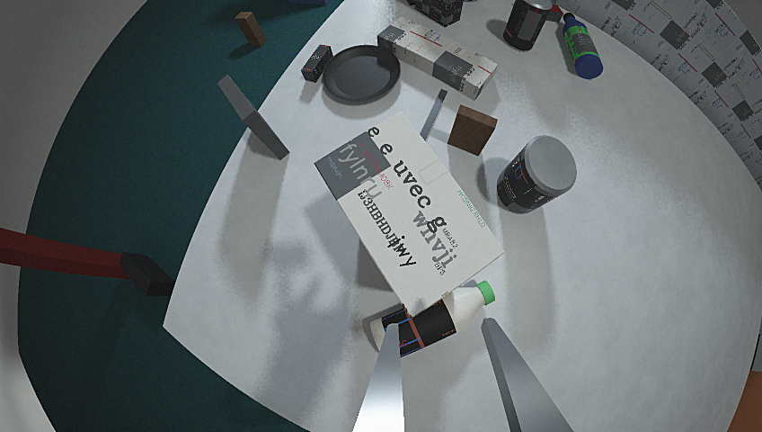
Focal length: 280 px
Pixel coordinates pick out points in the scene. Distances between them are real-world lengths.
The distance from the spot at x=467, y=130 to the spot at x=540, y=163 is 0.11 meters.
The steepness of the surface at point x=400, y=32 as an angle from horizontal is 0°.
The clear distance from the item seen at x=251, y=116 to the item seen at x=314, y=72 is 0.10 meters.
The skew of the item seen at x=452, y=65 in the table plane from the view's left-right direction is 38°.
